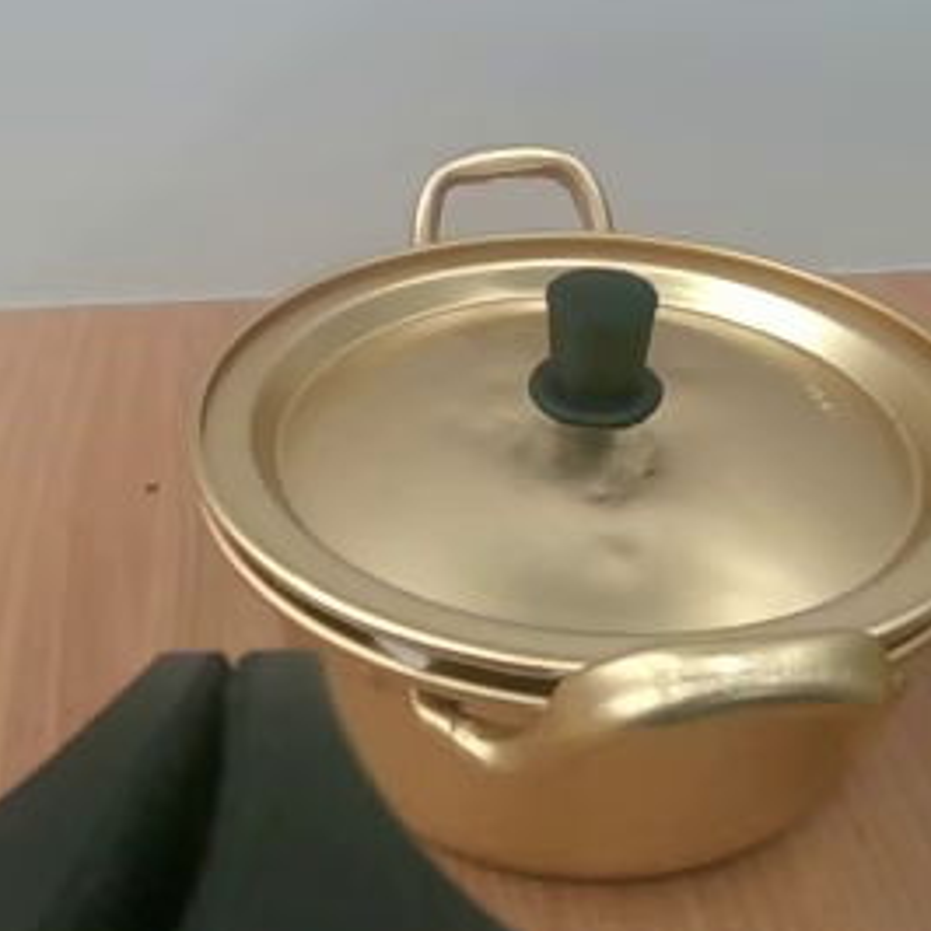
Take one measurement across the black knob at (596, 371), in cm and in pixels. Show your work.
Real size ≈ 3.2 cm
Opposite edges: (596, 271), (596, 428)
Size in pixels = 428 - 271 = 157 px
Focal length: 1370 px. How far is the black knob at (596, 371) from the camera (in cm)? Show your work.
Distance from the camera = focal length · real size / size in pixels = 1370 · 3.2 / 157 = 27.9 cm
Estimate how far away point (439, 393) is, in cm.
29.6
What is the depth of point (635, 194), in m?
0.483
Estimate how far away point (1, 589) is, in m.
0.359
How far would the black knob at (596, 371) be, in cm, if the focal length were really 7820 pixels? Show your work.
Distance from the camera = focal length · real size / size in pixels = 7820 · 3.2 / 157 = 159.4 cm
